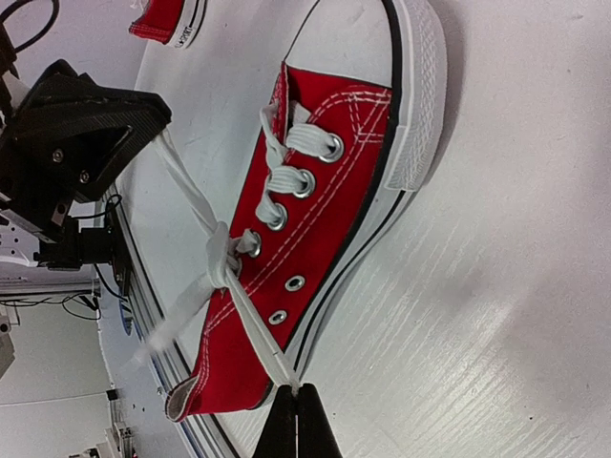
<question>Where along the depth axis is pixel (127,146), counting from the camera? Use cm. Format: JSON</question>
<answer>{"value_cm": 14}</answer>
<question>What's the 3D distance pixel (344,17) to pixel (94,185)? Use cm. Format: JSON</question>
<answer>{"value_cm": 15}</answer>
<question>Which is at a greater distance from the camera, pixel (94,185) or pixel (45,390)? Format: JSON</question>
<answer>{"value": "pixel (45,390)"}</answer>
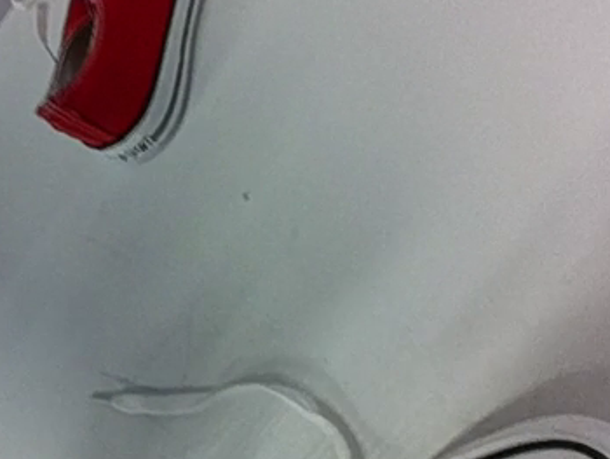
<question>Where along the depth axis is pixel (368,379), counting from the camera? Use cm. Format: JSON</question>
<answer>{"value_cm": 25}</answer>
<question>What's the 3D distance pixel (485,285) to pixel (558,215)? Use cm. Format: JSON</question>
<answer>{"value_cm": 4}</answer>
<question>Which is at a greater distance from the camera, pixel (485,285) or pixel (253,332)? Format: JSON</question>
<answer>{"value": "pixel (253,332)"}</answer>
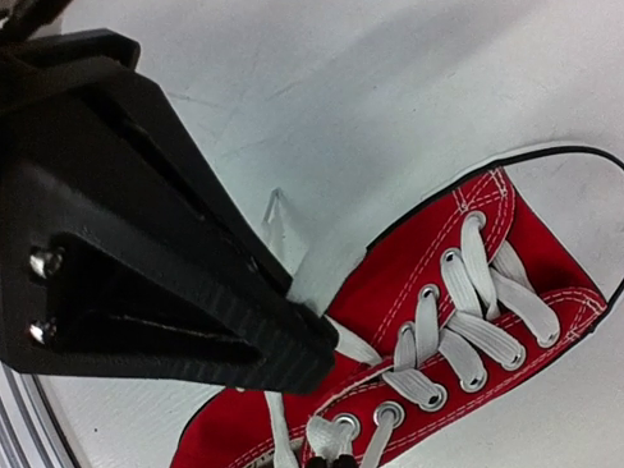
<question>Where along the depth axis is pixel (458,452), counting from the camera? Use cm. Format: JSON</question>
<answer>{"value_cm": 18}</answer>
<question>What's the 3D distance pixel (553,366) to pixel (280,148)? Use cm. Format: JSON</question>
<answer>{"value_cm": 17}</answer>
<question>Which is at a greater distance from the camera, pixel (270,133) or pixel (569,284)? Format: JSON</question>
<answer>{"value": "pixel (270,133)"}</answer>
